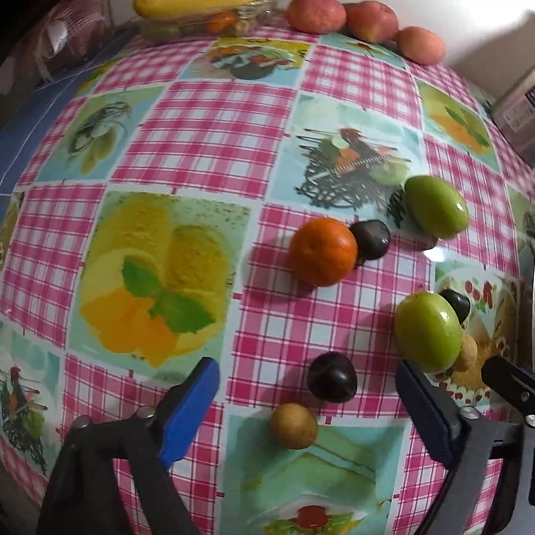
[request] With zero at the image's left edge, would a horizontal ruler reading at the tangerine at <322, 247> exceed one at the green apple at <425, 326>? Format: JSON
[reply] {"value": "no"}
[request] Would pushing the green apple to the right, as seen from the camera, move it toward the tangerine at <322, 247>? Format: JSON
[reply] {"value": "no"}
